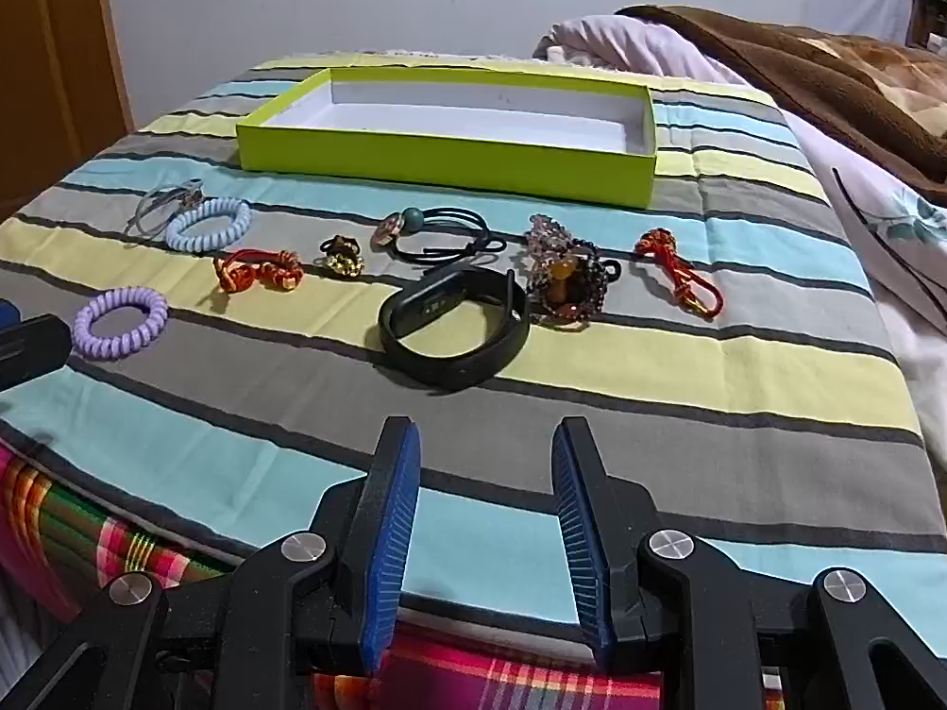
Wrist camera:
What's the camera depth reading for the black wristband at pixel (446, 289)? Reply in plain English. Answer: From the viewpoint of this photo, the black wristband at pixel (446, 289) is 25.8 centimeters away.
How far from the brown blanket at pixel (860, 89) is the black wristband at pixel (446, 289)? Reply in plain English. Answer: A straight line from the black wristband at pixel (446, 289) to the brown blanket at pixel (860, 89) would be 68.7 centimeters long.
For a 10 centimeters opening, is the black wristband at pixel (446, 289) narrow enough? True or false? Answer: true
